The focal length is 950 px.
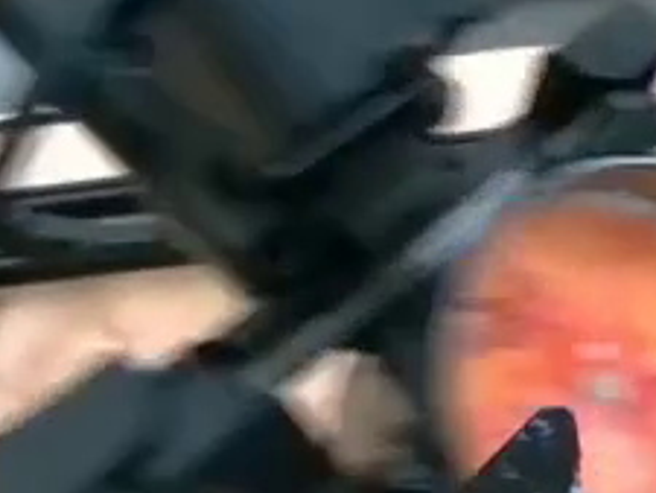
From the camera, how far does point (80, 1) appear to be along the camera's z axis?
0.206 metres

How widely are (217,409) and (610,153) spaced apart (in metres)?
0.102

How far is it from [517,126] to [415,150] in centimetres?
3.9

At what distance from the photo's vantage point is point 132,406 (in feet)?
0.580

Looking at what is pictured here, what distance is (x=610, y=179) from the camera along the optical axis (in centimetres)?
16.4

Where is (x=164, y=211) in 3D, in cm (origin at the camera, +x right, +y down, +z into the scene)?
(-3.4, -0.8, 22.2)

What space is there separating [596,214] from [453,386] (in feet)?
0.133

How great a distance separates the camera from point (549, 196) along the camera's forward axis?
0.534ft

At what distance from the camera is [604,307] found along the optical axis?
6.46 inches

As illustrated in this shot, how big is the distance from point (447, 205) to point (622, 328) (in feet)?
0.190

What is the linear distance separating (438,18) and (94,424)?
9.3 centimetres

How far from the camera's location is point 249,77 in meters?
0.169

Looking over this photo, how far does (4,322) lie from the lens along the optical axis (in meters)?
0.654

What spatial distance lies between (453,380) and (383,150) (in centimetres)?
6.0

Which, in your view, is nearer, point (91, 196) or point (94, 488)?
point (94, 488)

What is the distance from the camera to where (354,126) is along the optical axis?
0.179 m

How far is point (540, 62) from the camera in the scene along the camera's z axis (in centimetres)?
22.5

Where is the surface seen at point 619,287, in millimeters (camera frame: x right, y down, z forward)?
(53, 7, 165)

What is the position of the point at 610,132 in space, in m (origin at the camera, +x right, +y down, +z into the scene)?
(0.065, -0.026, 0.210)
